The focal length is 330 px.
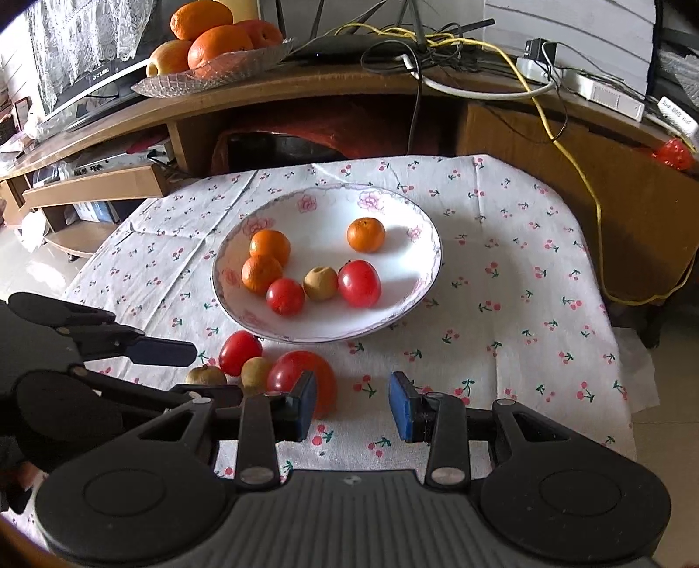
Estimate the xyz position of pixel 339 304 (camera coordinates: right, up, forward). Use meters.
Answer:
(-0.009, -0.001, 0.244)

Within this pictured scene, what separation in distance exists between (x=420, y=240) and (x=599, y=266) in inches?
12.10

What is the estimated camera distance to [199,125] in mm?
413

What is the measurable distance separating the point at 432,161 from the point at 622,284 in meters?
0.349

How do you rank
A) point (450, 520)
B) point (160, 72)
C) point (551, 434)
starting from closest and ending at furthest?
point (450, 520) → point (551, 434) → point (160, 72)

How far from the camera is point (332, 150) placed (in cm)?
42.0

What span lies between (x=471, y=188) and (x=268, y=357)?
27.3 cm

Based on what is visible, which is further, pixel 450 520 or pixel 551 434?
pixel 551 434

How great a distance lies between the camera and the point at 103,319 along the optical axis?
0.161 metres

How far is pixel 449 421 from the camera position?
0.262 feet

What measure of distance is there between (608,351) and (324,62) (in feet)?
1.555

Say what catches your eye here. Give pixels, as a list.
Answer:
- yellow cable [583, 176]

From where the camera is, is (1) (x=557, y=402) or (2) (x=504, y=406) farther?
(1) (x=557, y=402)

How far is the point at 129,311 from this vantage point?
0.269m

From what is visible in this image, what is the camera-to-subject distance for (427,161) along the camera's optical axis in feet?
1.129

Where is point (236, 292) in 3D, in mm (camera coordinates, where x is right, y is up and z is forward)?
(-90, 9, 243)

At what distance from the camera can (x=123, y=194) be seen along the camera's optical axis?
0.427 meters

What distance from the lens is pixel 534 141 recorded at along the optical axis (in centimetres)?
30.3
